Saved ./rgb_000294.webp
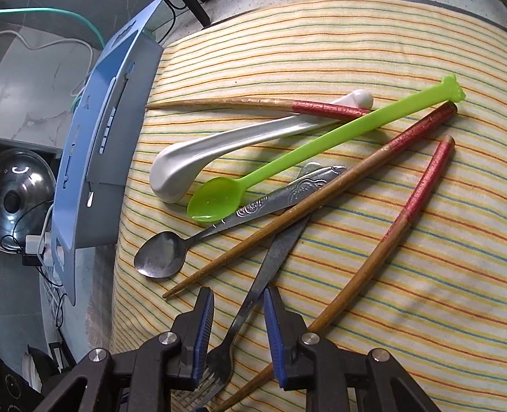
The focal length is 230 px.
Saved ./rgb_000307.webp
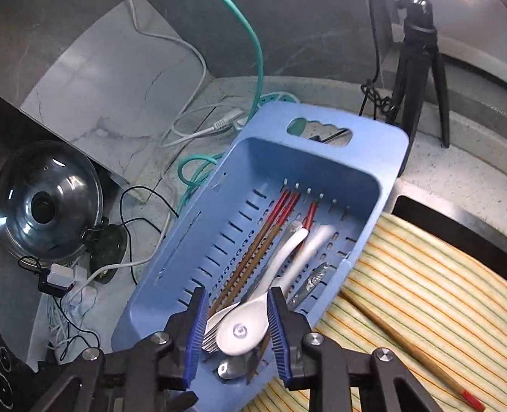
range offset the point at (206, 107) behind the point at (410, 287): 0.268m.
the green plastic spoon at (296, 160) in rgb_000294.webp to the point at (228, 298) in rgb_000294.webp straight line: 0.087m.
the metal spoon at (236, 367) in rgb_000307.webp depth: 0.203m.
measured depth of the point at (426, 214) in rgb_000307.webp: 0.212m.
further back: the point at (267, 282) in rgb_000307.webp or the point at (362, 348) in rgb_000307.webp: The point at (267, 282) in rgb_000307.webp.
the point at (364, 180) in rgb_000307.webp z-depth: 0.190m.
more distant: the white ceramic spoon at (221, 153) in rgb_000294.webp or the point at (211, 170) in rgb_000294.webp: The point at (211, 170) in rgb_000294.webp.
